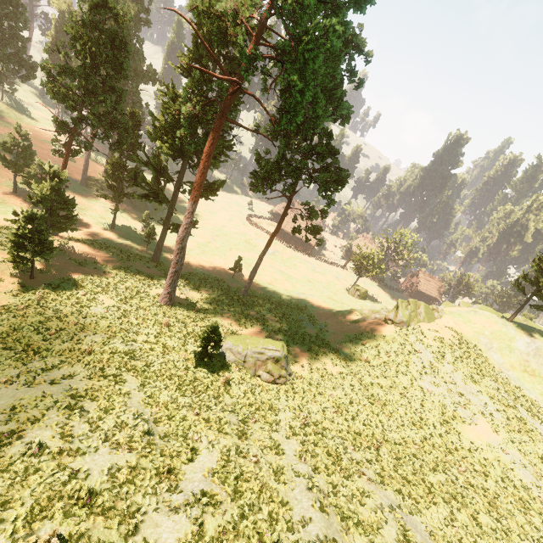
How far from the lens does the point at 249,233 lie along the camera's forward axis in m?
64.9

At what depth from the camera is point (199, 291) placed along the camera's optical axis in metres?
33.1

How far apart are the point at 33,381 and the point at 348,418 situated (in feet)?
63.0

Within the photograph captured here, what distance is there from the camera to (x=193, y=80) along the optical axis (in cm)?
2334

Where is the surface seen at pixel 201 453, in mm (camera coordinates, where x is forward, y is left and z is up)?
(12281, 3166, -8232)

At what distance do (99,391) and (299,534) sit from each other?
36.4ft

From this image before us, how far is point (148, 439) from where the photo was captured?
1174cm

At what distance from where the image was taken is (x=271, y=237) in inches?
1316

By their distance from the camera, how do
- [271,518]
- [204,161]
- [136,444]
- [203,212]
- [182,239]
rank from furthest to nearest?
[203,212]
[182,239]
[204,161]
[136,444]
[271,518]

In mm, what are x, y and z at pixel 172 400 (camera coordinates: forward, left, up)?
(15094, 5495, -7146)

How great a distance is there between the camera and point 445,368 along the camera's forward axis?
84.0 feet

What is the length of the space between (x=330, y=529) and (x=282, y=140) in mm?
27360

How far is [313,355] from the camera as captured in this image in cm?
2617

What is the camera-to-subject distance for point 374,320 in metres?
33.1

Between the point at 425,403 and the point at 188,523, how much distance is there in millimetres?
20744

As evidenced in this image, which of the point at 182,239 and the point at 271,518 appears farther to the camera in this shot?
the point at 182,239

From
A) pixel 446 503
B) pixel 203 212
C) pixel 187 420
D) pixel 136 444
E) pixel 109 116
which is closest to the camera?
pixel 136 444

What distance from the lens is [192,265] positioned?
134ft

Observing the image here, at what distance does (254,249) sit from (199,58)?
37.0 metres

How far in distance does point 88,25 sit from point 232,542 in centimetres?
3603

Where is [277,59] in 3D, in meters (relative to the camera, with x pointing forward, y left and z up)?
(20.00, -0.47, 15.59)

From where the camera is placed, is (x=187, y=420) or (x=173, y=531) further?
(x=187, y=420)

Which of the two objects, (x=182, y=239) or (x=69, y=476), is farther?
(x=182, y=239)
